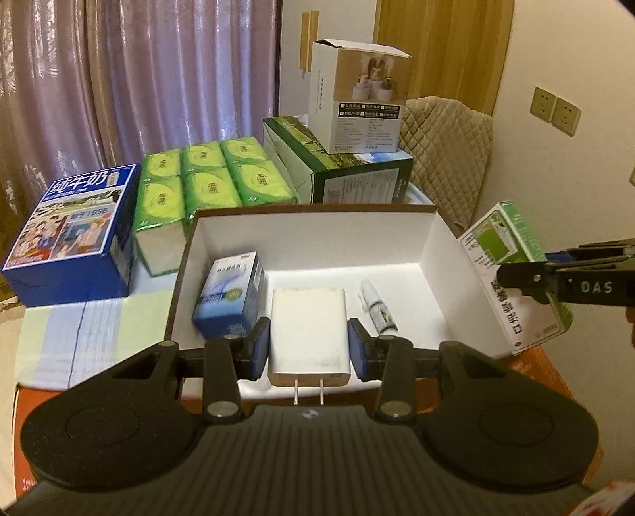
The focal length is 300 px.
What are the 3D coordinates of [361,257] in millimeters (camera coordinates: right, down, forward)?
(76, 7, 443)

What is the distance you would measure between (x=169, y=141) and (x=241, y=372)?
1.451 m

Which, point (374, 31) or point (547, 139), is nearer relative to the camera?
point (374, 31)

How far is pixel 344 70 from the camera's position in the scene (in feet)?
1.214

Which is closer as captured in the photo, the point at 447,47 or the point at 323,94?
the point at 323,94

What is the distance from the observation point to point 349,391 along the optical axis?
0.199m

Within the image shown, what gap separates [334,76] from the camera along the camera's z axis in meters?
0.378

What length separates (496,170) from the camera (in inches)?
32.28

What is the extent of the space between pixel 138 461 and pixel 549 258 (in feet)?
0.842

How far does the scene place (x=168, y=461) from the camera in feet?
0.133

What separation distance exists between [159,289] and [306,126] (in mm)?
408

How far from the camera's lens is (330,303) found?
0.475 feet

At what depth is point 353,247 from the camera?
426 millimetres

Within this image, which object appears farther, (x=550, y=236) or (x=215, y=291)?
(x=550, y=236)

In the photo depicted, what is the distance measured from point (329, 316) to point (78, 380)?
0.358m

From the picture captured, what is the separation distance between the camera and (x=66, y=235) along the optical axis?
13.17 inches

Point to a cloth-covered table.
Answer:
[52,337]

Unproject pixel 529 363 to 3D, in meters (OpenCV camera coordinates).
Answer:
(0.323, 0.164, 0.327)

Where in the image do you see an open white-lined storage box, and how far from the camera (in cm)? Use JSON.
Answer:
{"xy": [433, 254], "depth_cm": 42.0}
